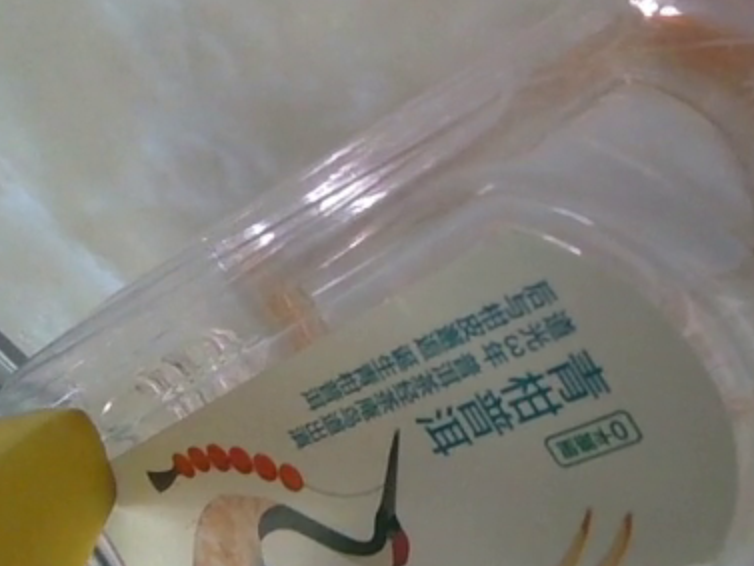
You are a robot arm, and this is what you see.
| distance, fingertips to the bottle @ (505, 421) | 2.2cm. |
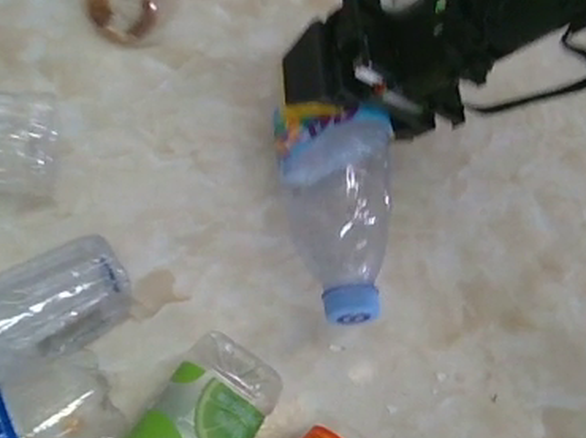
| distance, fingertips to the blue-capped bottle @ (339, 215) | 28.5cm. |
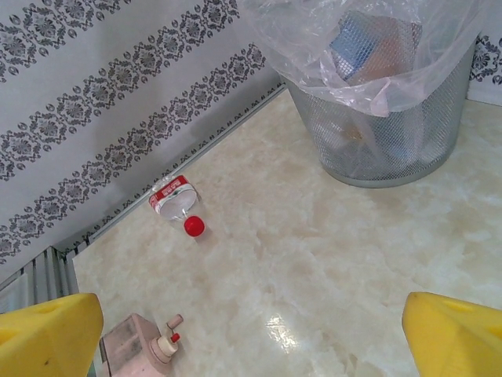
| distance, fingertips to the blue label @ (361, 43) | 26.4cm. |
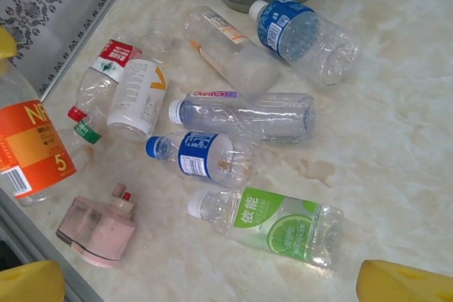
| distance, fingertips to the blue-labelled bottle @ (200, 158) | 24.6cm. |
